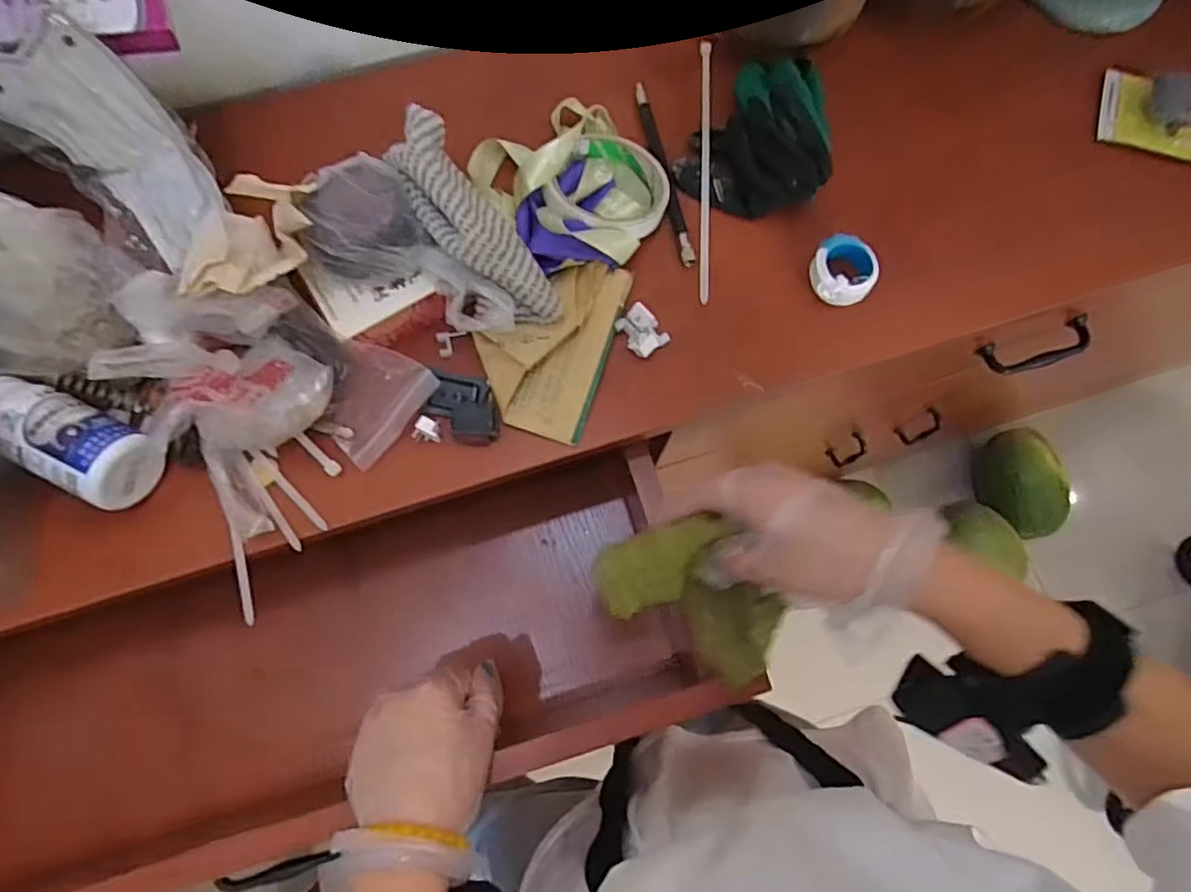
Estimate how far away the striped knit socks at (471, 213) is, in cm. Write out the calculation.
Edge pixels: (406, 107), (552, 320)
Actual size: about 16.3 cm
Apparent size = sqrt((552 - 406)^2 + (320 - 107)^2) = 258 px
Focal length: about 650 px
Depth = focal length * actual size / apparent size = 650 * 16.3 / 258 = 41.1 cm
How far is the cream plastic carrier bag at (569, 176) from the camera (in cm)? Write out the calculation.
Edge pixels: (511, 142), (612, 267)
Actual size: about 11.6 cm
Apparent size = sqrt((612 - 511)^2 + (267 - 142)^2) = 161 px
Depth = focal length * actual size / apparent size = 650 * 11.6 / 161 = 46.8 cm
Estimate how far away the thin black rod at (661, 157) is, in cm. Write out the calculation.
Edge pixels: (637, 83), (691, 267)
Actual size: about 14.4 cm
Apparent size = sqrt((691 - 637)^2 + (267 - 83)^2) = 192 px
Depth = focal length * actual size / apparent size = 650 * 14.4 / 192 = 48.8 cm
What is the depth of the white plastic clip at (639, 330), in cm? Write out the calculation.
Edge pixels: (628, 308), (660, 349)
Actual size: about 3.6 cm
Apparent size = sqrt((660 - 628)^2 + (349 - 308)^2) = 52 px
Depth = focal length * actual size / apparent size = 650 * 3.6 / 52 = 45.0 cm
